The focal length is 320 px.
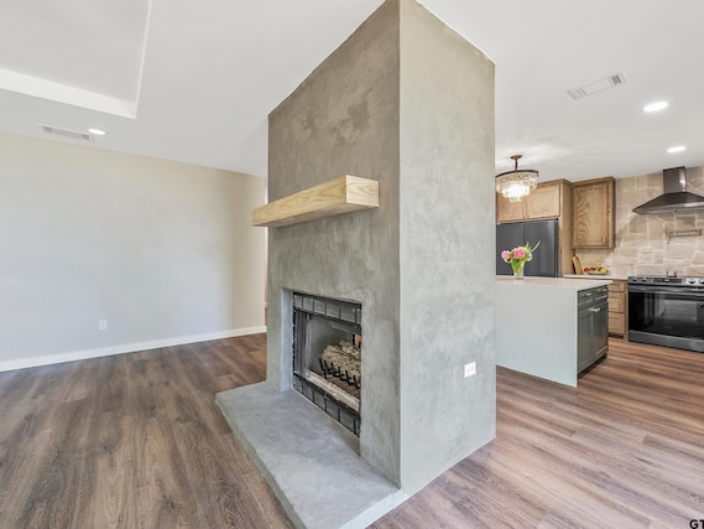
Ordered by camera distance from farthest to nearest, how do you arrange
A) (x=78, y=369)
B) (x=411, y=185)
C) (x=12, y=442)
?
(x=78, y=369) > (x=12, y=442) > (x=411, y=185)

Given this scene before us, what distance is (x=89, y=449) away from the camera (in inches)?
76.8

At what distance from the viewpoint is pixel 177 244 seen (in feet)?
13.9

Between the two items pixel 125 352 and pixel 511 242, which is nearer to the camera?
pixel 125 352

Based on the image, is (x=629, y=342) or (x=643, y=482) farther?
(x=629, y=342)

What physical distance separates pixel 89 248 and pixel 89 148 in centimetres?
118

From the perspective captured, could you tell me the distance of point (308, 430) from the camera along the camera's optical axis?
2050 mm

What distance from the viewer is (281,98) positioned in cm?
256

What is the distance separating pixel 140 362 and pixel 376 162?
3.59 meters

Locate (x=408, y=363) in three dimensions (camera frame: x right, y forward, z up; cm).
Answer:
(28, 158, -49)

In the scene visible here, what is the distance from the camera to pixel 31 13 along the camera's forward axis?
1895 mm

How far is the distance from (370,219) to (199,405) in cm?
210

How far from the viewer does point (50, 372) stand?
3.22 meters

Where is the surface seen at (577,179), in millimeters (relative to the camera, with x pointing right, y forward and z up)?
(3582, 5177, 1366)

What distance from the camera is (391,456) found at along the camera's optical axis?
1.60m

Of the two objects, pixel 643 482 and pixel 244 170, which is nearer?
pixel 643 482

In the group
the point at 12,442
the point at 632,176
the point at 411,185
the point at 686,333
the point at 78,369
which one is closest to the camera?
the point at 411,185

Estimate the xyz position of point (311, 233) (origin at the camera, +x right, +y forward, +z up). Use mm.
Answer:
(-295, 2233, 219)

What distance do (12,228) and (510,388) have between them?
208 inches

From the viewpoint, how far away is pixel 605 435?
2.16 m

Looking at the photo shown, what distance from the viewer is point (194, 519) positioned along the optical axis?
143 cm

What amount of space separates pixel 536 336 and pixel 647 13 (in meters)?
2.48

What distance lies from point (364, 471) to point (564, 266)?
5.08 meters
